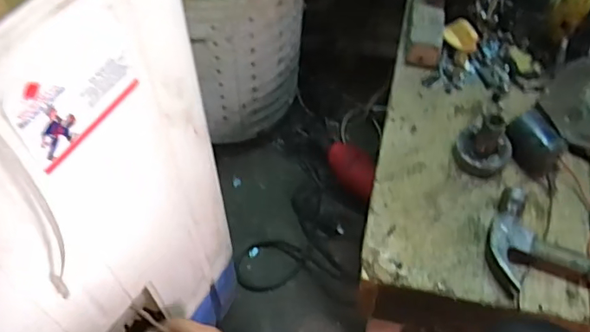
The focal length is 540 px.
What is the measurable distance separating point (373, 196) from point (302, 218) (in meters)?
0.374

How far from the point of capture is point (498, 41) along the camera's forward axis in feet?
2.278

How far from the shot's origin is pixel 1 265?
0.339m

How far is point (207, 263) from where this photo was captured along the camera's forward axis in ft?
2.158

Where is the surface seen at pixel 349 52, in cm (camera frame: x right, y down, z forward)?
(11.2, -23.5, 114.5)

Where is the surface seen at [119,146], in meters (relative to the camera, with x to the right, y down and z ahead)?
(-0.130, -0.014, 0.399)

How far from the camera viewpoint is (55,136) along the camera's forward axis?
0.332m

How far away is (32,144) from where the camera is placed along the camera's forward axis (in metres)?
0.317

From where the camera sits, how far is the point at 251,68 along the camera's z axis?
0.854 metres

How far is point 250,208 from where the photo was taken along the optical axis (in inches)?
38.13

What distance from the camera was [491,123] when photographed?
0.572 metres

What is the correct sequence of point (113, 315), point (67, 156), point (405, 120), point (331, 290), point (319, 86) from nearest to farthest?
point (67, 156), point (113, 315), point (405, 120), point (331, 290), point (319, 86)

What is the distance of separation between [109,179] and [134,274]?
0.134 meters

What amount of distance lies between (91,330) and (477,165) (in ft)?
1.381

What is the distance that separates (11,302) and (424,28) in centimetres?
54.5

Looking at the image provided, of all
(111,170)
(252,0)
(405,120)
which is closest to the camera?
(111,170)

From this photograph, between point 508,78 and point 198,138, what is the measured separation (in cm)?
39.3

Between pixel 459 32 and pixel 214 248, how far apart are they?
0.403 m

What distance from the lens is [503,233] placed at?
533 millimetres

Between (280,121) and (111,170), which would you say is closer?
(111,170)

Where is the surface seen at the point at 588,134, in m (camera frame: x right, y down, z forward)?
(0.318, -0.033, 0.601)

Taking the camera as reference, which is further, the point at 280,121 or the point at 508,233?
the point at 280,121

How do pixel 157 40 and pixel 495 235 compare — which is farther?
pixel 495 235
